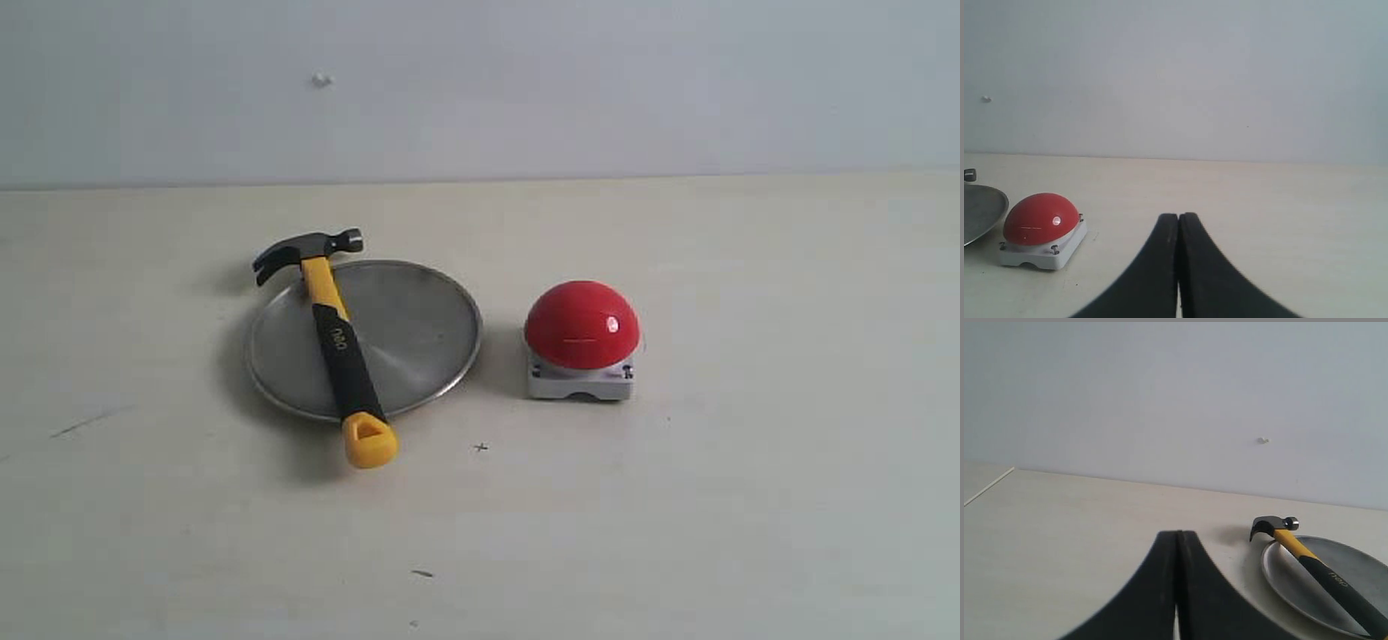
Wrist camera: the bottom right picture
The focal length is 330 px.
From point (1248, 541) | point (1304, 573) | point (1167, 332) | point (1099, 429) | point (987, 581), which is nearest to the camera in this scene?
point (987, 581)

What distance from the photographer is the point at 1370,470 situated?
67.6 centimetres

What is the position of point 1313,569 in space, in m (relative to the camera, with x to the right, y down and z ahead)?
(0.181, 0.116, 0.443)

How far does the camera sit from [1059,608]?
1.277 ft

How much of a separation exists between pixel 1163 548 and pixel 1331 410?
631mm

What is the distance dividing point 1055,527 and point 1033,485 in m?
0.17

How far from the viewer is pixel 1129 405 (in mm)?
667

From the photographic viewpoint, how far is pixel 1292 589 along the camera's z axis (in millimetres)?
448

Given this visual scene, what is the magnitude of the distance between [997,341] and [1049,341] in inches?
4.15

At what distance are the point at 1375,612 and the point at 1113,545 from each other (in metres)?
0.34

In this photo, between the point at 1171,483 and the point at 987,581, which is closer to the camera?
the point at 987,581

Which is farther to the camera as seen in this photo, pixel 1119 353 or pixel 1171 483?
pixel 1171 483

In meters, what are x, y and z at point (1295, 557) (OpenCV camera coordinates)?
(0.182, 0.117, 0.515)

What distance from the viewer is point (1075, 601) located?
40.0 cm

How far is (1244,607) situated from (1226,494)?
649 millimetres

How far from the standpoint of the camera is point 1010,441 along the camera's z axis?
2.395ft

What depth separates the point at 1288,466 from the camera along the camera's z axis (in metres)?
0.69

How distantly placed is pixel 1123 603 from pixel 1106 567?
1.337 feet

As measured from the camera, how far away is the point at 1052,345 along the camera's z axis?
63.1cm

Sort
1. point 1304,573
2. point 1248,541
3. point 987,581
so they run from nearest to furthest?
point 987,581
point 1304,573
point 1248,541

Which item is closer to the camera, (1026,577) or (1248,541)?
(1026,577)

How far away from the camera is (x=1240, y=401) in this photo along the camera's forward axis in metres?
0.64

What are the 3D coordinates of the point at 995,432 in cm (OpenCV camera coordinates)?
(-39.3, -10.6, 72.5)
